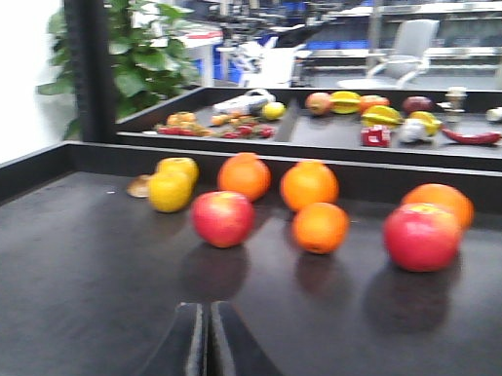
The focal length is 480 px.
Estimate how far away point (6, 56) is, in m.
2.519
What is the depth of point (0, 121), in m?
2.637
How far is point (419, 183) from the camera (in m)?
0.874
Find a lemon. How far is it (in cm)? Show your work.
Location: (169, 185)
Opposite edges: (149, 190), (191, 190)
Span in pixels = 191 - 149 = 42 px
Actual span ≈ 8.0 cm
Distance = focal length · actual span / span in pixels = 480 · 8.0 / 42 = 91.4 cm
